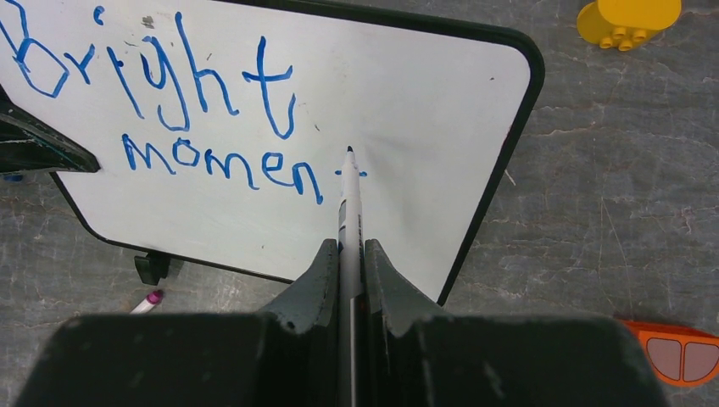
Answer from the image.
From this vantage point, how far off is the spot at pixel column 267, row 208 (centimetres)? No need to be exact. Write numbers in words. Twenty-four centimetres
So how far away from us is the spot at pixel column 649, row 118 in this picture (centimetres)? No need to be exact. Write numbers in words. Thirty-one centimetres
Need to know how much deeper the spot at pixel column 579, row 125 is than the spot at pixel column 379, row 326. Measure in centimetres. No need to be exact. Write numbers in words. Twenty-four centimetres
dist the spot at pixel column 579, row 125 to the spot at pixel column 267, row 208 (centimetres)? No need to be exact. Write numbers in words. Twenty-seven centimetres
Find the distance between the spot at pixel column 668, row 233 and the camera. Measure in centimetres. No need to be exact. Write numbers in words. Thirty-one centimetres
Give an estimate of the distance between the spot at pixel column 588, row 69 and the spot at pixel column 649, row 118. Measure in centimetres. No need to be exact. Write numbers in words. Seven centimetres
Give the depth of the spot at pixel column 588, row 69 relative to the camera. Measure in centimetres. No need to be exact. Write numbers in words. Thirty-two centimetres
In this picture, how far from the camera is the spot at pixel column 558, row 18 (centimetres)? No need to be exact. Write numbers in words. Thirty-two centimetres
